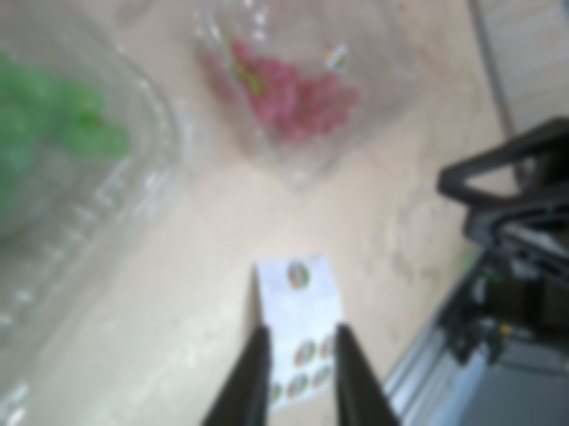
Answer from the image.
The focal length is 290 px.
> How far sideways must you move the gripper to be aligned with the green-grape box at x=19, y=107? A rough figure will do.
left by 0.13 m
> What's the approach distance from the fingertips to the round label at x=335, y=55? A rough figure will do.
0.17 m
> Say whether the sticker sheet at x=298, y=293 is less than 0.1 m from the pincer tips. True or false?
false
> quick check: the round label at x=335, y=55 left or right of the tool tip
right
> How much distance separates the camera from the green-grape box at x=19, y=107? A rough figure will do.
0.13 m
